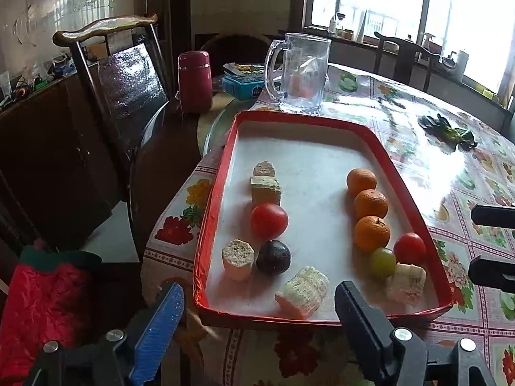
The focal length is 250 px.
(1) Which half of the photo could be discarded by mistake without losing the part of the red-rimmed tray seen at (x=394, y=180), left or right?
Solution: left
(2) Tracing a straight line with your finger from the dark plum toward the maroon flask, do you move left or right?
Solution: left
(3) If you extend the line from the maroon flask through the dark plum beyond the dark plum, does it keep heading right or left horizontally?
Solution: right
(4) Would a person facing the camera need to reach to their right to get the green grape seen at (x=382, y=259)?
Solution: no
